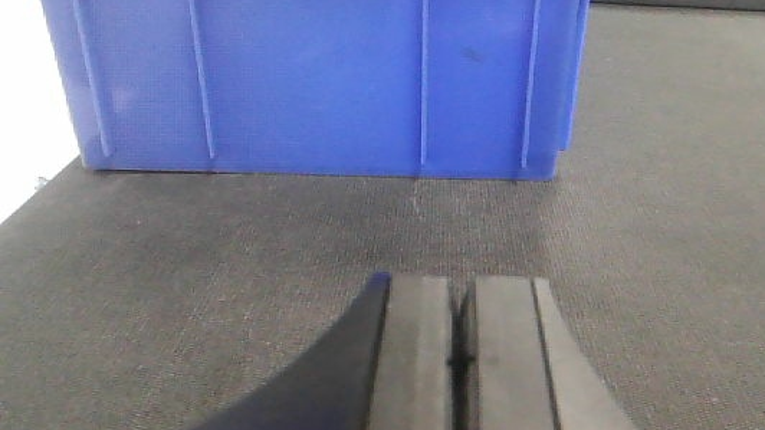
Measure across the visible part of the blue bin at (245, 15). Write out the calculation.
Physical size: about 31.4 cm
Endpoints: (44, 11), (586, 23)
Size in the image = sqrt((586 - 44)^2 + (23 - 11)^2) = 542 px
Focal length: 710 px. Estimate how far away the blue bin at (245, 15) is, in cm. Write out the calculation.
Depth = focal length * physical size / size in the image = 710 * 31.4 / 542 = 41.1 cm
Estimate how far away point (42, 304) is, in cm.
33.3
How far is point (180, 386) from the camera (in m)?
0.287
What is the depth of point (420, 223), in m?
0.415
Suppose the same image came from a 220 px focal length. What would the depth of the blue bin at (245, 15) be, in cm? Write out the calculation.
Depth = focal length * physical size / size in the image = 220 * 31.4 / 542 = 12.7 cm
